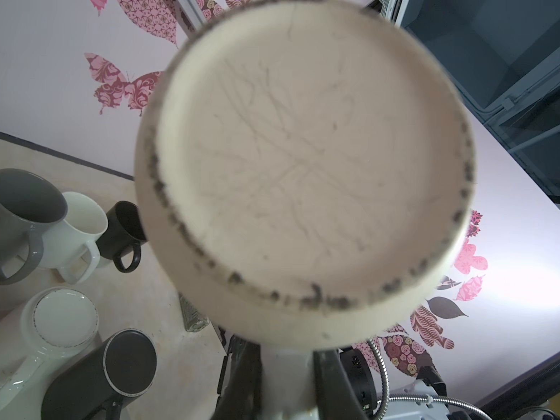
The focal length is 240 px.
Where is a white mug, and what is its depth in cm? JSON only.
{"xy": [49, 329], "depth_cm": 26.5}
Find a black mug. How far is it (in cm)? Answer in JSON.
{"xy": [122, 238], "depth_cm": 43.2}
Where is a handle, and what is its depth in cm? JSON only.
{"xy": [6, 395], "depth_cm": 22.9}
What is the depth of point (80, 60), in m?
0.469
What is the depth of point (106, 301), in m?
0.434
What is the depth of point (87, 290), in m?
0.416
